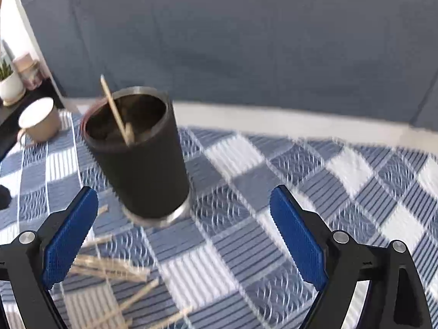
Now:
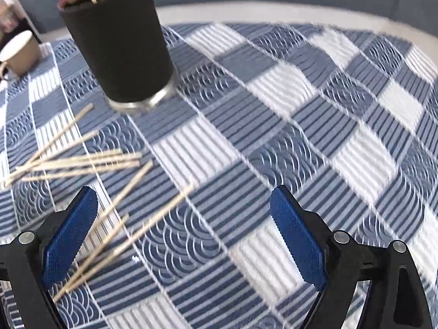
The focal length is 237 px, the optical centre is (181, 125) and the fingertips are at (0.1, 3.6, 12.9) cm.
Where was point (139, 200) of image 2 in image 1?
[143, 310]
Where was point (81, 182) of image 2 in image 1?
[90, 281]
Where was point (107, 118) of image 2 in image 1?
[121, 225]
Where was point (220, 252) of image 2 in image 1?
out of view
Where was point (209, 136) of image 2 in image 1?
[213, 265]
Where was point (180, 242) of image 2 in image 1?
out of view
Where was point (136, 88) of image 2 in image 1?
[151, 206]
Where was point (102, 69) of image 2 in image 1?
[120, 180]
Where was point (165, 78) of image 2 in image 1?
[181, 198]
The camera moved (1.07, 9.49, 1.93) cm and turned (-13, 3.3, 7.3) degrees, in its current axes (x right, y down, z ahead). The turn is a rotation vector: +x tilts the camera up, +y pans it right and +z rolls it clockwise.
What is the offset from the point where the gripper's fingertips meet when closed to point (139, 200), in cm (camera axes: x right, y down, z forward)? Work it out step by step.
Same point in image 1: (143, 310)
Lens distortion: too large to triangulate
Depth ≈ 24.7 cm
Right of the camera ≈ -4.6 cm
Down from the camera ≈ 8.2 cm
Offset = (right, down, depth) - fingertips = (-4.6, 8.2, 24.7) - (0.1, 3.6, 12.9) = (-4.7, 4.6, 11.8) cm
Would closing now pinch that exact spot? no
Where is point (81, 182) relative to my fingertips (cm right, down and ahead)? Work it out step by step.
Same point in image 1: (90, 281)
Lens distortion: too large to triangulate
Depth ≈ 27.3 cm
Right of the camera ≈ -12.5 cm
Down from the camera ≈ 7.2 cm
Offset = (right, down, depth) - fingertips = (-12.5, 7.2, 27.3) - (0.1, 3.6, 12.9) = (-12.6, 3.6, 14.4) cm
Would closing now pinch that exact spot? no
